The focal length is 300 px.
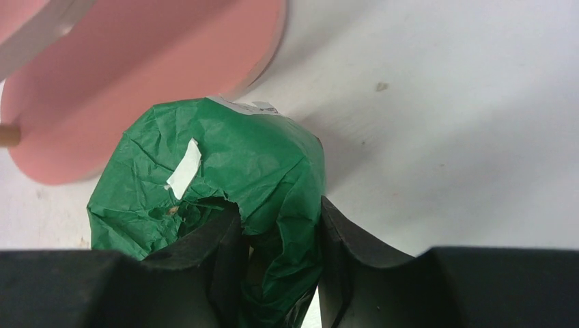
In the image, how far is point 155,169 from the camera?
0.123 meters

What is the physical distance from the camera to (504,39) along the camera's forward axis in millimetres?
236

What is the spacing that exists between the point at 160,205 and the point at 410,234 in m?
0.215

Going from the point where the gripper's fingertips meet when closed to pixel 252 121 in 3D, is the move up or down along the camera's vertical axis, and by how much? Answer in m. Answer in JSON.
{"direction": "up", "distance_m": 0.035}

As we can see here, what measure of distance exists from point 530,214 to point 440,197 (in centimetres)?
6.6

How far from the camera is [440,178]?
251 millimetres

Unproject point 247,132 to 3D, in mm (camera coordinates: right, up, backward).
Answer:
(-16, 12, -118)

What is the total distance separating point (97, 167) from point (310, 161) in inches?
12.24

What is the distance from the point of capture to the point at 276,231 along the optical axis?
0.113 meters

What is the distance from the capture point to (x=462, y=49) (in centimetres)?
24.5

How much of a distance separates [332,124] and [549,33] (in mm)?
181

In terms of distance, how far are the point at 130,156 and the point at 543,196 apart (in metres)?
0.288

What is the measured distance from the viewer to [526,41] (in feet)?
0.759

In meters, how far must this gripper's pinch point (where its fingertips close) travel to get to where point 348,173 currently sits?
0.139

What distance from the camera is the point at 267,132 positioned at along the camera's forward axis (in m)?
0.120

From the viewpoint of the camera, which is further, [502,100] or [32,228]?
[32,228]

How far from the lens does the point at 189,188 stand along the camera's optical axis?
119 millimetres

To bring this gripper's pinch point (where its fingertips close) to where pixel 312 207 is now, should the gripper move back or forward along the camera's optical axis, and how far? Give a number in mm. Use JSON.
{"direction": "back", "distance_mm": 35}

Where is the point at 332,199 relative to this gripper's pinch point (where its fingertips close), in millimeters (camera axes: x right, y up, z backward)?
(46, -15, -129)

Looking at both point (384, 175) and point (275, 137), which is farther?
point (384, 175)

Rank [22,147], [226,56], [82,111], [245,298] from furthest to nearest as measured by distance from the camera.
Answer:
[22,147]
[82,111]
[226,56]
[245,298]

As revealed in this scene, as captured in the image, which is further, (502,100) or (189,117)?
(502,100)

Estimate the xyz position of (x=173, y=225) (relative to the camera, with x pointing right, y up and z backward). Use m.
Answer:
(-0.048, -0.026, -0.124)

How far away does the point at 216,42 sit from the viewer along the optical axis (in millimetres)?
282

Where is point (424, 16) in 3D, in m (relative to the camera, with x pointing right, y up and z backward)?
(0.118, 0.127, -0.253)

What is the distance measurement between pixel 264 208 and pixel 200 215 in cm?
3.0

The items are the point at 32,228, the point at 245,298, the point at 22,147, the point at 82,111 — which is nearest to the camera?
the point at 245,298
